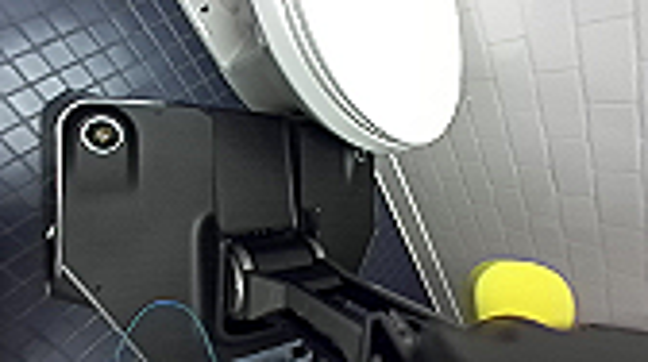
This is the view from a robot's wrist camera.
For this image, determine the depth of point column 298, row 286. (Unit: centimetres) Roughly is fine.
Roughly 49 centimetres from the viewpoint.

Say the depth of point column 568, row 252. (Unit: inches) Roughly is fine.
Estimated at 34 inches.

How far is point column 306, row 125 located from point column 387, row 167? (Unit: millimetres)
Estimated: 553 millimetres.

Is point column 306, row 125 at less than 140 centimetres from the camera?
yes

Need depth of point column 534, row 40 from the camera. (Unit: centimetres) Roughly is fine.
63 centimetres.

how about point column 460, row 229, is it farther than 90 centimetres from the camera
yes

